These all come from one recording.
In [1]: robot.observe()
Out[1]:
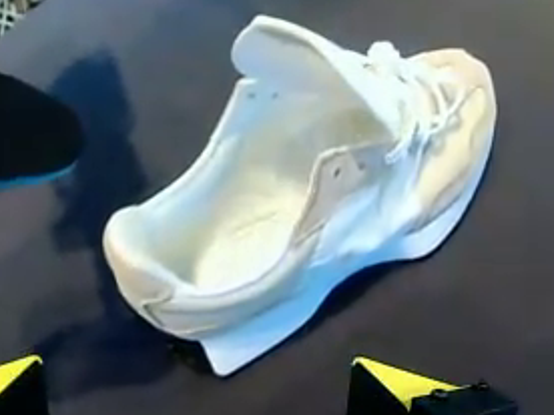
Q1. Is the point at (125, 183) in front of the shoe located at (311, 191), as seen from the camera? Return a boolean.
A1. false

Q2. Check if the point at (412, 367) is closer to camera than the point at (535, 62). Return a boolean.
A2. true

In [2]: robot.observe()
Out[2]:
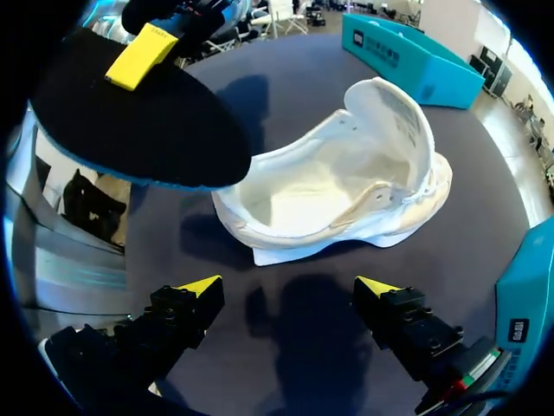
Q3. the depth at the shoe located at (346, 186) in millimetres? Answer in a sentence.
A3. The distance from the camera to the shoe located at (346, 186) comes out to 195 millimetres.

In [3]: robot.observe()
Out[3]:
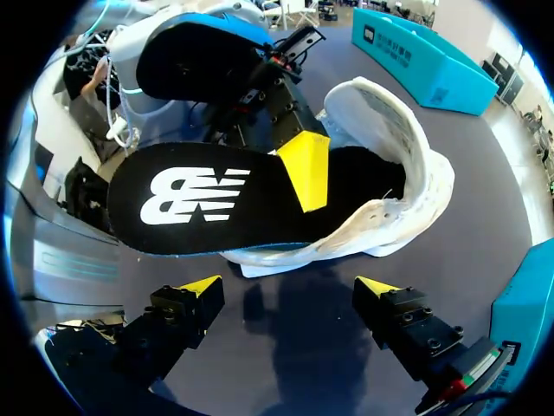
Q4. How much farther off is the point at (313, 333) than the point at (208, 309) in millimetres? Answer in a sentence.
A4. The point at (313, 333) is more remote from the camera than the point at (208, 309) by 89 millimetres.

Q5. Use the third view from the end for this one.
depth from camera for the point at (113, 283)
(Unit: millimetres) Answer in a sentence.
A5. In camera coordinates, the point at (113, 283) has a depth of 316 millimetres.

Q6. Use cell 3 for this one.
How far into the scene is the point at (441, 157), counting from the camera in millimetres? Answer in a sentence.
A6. The point at (441, 157) sits 154 millimetres from the camera.

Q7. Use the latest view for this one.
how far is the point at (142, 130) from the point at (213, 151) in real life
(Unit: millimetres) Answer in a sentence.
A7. The point at (142, 130) lies at a distance from the point at (213, 151) of about 473 millimetres.

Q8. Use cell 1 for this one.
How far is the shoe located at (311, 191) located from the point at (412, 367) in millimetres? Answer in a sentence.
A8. The straight-line distance between the shoe located at (311, 191) and the point at (412, 367) is 134 millimetres.

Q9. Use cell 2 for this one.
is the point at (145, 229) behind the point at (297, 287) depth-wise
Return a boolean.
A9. true

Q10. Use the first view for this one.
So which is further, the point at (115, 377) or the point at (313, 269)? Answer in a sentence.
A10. Between the point at (115, 377) and the point at (313, 269), the more distant from the lens is the point at (115, 377).

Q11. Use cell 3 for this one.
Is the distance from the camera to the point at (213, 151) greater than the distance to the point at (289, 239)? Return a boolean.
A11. false

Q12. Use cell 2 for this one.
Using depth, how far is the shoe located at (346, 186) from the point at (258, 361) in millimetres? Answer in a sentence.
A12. As the crow flies, the shoe located at (346, 186) to the point at (258, 361) is 237 millimetres.

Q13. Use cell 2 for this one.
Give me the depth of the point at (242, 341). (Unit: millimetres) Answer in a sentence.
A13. The z-distance from the camera to the point at (242, 341) is 178 millimetres.

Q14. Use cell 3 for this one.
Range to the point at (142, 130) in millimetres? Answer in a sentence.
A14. Relative to the camera, the point at (142, 130) sits at a depth of 323 millimetres.

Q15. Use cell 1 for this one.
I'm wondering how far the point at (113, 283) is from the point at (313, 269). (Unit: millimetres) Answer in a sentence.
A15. A string stretched from the point at (313, 269) to the point at (113, 283) would measure 183 millimetres.

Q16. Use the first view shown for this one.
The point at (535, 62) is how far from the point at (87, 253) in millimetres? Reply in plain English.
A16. Straight-line distance, the point at (87, 253) to the point at (535, 62): 443 millimetres.

